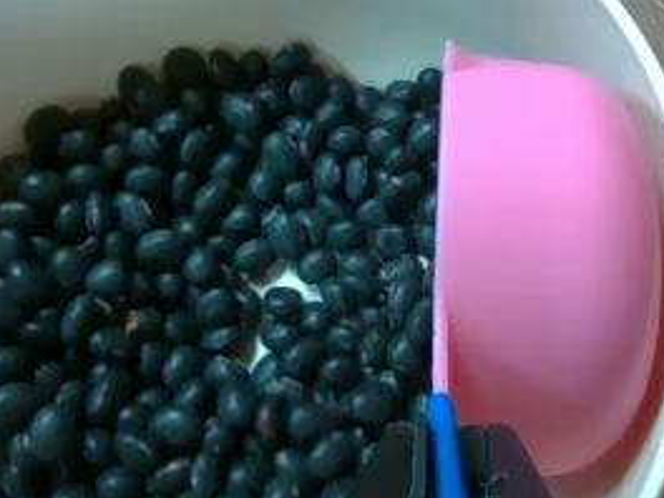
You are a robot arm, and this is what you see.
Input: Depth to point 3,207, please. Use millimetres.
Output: 212 millimetres
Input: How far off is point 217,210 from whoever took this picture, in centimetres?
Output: 22 centimetres
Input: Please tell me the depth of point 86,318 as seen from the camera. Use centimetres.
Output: 21 centimetres
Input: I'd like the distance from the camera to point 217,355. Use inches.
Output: 8 inches
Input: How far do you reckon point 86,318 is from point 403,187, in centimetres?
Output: 8 centimetres
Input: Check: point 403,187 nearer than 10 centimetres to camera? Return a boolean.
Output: false
